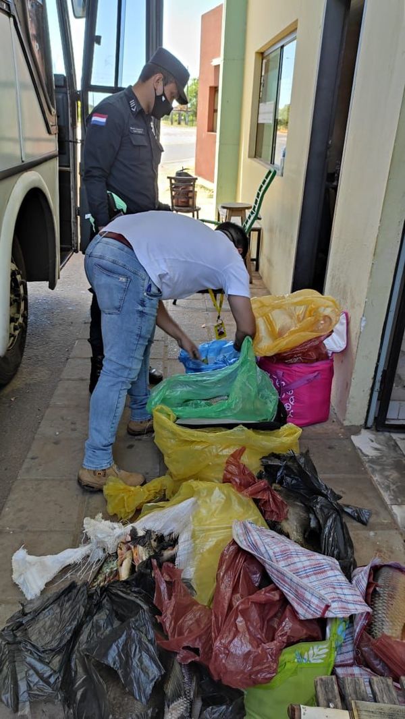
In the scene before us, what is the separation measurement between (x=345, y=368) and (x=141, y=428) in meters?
1.26

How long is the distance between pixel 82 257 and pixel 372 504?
555 centimetres

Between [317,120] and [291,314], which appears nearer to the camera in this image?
[291,314]

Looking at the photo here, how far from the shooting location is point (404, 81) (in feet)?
8.41

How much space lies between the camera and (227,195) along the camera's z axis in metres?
9.26

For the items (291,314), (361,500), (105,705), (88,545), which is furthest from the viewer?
(291,314)

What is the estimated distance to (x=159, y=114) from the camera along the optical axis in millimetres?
3174

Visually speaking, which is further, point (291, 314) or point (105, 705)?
point (291, 314)

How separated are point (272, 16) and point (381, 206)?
183 inches

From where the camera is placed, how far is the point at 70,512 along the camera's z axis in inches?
99.0

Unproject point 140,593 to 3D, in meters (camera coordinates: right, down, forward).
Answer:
(-0.21, 0.78, 1.83)

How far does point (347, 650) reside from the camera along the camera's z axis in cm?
170

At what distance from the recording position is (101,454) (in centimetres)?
263

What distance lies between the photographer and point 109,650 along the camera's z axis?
5.33 ft

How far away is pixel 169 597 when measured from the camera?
1.77 metres

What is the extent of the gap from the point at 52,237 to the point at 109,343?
186cm

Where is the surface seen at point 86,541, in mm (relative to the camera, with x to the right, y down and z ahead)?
(-492, 771, 2326)

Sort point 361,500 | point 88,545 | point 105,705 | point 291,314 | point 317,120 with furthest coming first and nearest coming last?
point 317,120 > point 291,314 > point 361,500 > point 88,545 > point 105,705

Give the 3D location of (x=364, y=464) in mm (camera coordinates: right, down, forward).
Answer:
(873, 565, 2963)

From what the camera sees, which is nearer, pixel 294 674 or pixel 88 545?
pixel 294 674

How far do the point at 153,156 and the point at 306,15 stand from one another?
2.47 meters

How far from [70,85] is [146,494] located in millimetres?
3688

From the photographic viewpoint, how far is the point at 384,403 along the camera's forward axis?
10.6 ft
